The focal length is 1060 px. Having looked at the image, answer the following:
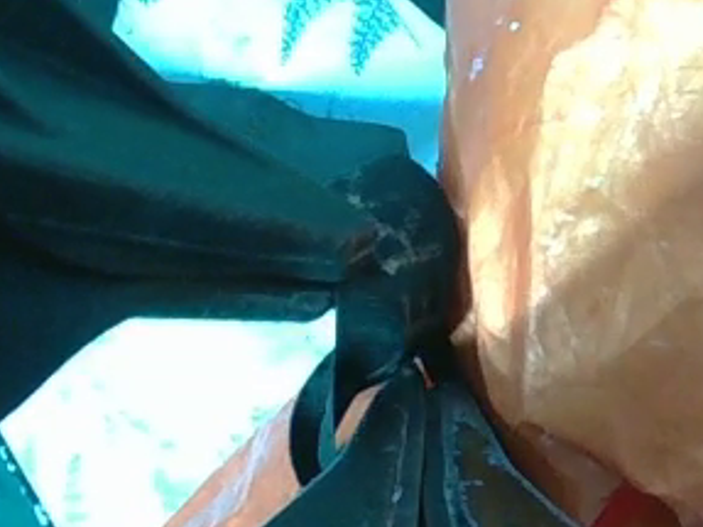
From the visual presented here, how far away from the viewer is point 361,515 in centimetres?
9.2

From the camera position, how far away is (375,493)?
0.10 m

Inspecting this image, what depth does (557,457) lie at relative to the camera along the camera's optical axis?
0.12 meters

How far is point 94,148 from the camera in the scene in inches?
4.43

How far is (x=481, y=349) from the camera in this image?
12.9 cm

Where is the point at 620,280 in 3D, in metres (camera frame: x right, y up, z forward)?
(0.029, -0.002, 0.112)

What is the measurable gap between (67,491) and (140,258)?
0.691 ft

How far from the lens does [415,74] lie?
8.07 inches

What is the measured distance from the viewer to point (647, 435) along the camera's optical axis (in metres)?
0.12

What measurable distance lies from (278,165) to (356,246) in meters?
0.01

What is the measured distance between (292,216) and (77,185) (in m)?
0.02

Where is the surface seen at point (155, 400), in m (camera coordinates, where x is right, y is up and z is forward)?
(-0.049, -0.035, 0.273)

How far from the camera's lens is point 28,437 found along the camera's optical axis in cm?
31.1

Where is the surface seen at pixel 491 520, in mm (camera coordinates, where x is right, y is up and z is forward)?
(12, -22, 90)

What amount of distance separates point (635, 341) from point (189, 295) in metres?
0.05

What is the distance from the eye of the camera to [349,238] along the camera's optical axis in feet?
0.40

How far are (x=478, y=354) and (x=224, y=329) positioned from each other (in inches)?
5.10
